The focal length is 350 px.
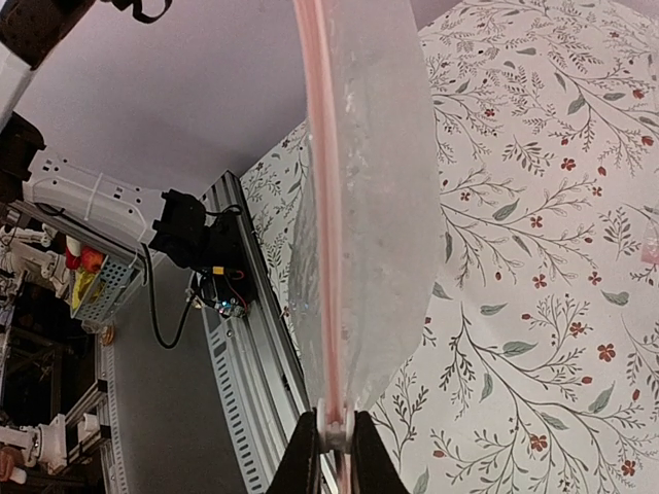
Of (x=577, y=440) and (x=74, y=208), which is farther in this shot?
(x=74, y=208)

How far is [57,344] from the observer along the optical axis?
8.688 feet

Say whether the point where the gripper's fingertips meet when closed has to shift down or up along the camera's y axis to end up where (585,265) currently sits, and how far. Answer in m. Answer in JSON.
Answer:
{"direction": "up", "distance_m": 0.034}

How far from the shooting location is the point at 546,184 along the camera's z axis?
31.8 cm

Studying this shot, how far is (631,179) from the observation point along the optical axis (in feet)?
0.86

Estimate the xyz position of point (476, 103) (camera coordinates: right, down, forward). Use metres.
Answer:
(0.192, -0.188, 0.412)

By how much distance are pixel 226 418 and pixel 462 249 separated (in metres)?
0.37

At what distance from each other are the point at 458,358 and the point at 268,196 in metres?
0.39

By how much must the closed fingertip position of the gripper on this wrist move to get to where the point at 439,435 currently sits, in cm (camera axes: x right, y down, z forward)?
(9.8, 12.2, 18.6)

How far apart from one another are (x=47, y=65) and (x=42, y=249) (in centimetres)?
84.4

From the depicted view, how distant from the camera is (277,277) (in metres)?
0.48

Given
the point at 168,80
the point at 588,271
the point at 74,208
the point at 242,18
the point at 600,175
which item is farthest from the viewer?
the point at 168,80

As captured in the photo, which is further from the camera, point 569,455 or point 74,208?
point 74,208

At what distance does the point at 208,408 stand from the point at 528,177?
50.9 centimetres

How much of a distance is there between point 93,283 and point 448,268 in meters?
0.74

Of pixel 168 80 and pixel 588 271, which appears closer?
pixel 588 271

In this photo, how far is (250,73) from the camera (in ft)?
1.85

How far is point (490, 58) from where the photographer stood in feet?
1.41

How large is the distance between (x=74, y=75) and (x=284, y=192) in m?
0.45

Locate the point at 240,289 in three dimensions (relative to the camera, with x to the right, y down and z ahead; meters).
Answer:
(-0.131, 0.064, 0.497)

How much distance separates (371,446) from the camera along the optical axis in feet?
0.24

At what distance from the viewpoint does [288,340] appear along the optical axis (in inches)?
16.66

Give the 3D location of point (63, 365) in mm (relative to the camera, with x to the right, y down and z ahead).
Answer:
(-2628, 1183, 2616)

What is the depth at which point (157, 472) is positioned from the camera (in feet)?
1.48

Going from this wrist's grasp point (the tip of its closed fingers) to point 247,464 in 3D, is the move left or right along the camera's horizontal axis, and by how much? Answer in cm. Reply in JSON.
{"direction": "left", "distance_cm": 10.5}

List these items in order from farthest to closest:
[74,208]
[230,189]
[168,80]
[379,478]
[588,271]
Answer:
[230,189], [168,80], [74,208], [588,271], [379,478]

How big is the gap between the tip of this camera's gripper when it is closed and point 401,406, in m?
0.25
